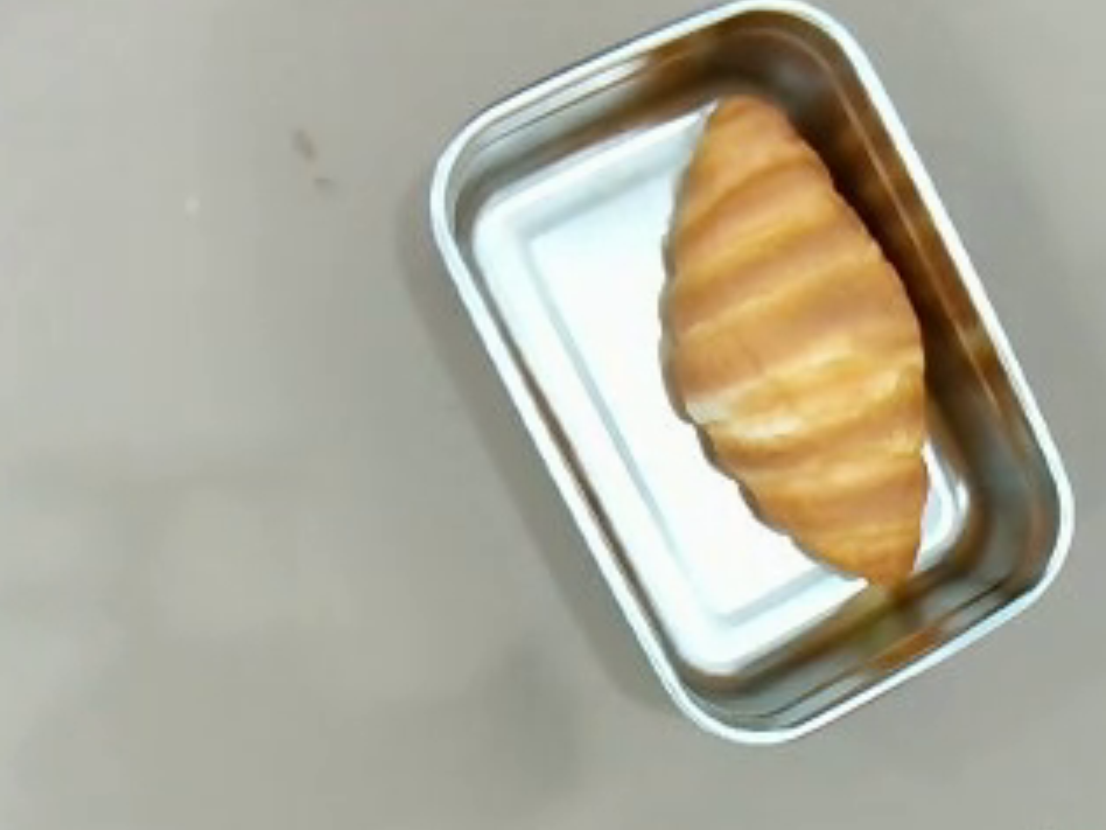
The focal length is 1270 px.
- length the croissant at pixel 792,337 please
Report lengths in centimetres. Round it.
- 13 cm
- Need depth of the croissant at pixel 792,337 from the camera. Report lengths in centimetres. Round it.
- 34 cm
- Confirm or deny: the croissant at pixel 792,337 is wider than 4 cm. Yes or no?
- yes
